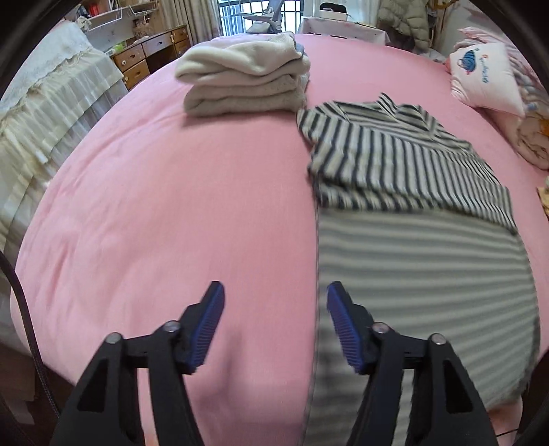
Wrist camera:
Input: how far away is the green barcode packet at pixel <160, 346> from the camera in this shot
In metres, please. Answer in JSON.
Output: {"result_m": null}
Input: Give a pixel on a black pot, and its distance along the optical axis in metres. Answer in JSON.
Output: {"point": null, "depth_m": null}
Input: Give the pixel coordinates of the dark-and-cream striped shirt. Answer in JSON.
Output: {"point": [405, 213]}
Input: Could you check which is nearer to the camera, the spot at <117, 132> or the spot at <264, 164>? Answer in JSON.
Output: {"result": "spot at <264, 164>"}
